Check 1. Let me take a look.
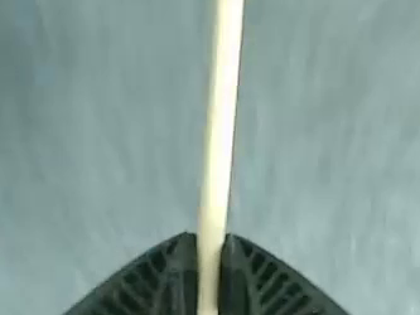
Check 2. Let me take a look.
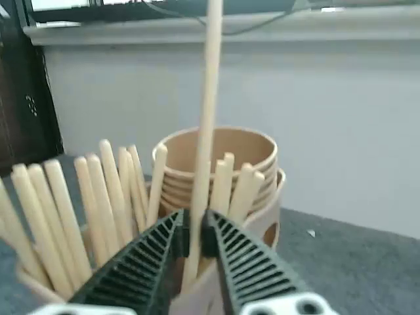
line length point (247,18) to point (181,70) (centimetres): 14
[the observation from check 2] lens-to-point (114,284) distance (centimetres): 8
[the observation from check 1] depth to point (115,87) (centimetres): 22
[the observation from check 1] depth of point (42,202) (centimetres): 22
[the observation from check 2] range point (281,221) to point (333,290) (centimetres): 12
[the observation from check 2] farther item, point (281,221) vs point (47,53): point (47,53)
